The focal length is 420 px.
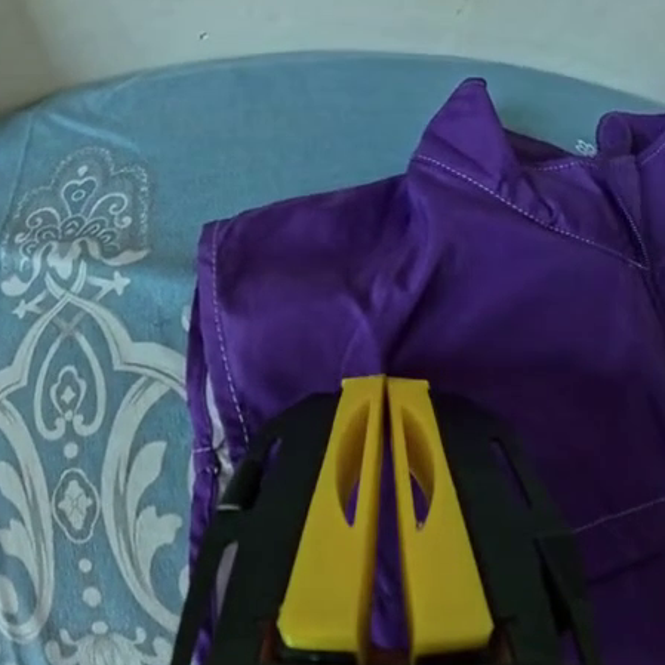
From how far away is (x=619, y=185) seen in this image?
0.984ft

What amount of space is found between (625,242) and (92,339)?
402 mm

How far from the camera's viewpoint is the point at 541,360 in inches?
9.50

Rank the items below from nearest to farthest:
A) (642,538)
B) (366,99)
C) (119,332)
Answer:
(642,538), (119,332), (366,99)

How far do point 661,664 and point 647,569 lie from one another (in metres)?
0.07

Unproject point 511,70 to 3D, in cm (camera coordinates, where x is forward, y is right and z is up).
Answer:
(46.9, 22.3, 35.9)

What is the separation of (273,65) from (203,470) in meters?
0.43

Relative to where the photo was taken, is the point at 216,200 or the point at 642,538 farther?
the point at 216,200

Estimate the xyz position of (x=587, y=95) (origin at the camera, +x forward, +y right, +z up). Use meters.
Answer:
(0.466, 0.336, 0.346)

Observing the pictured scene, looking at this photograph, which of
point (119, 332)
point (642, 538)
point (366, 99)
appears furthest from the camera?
point (366, 99)

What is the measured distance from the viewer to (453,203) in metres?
0.28

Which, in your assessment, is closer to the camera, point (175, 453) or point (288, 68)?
point (175, 453)

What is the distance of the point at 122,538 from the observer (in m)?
0.20

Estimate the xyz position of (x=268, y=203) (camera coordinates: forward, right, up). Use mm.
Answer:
(320, -50, 101)

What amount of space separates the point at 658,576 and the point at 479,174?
0.30 meters

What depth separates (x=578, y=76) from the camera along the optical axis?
0.49m

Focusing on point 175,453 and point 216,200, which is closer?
point 175,453

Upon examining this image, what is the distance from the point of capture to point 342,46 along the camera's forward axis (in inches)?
17.76

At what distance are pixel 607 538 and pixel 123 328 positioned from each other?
34.1 centimetres

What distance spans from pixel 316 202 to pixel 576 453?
0.795 feet

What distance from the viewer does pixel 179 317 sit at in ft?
0.89

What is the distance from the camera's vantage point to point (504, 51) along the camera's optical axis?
466 mm

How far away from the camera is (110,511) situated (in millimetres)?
211
